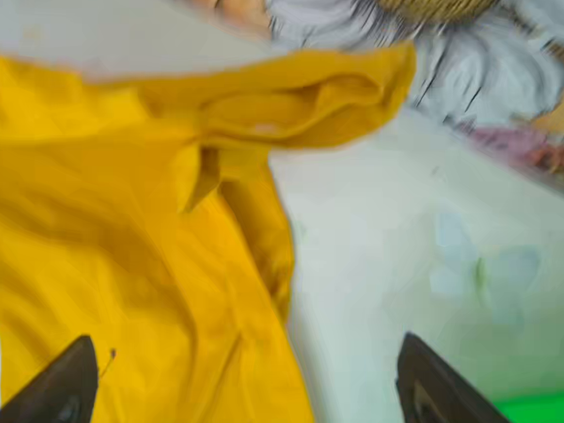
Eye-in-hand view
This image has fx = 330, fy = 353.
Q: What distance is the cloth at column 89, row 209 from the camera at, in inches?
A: About 13.4 inches.
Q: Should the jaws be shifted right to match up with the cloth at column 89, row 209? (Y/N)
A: N.
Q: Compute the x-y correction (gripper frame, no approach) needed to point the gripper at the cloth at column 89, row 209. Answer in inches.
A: Left by 6.3 inches; down by 4.1 inches.
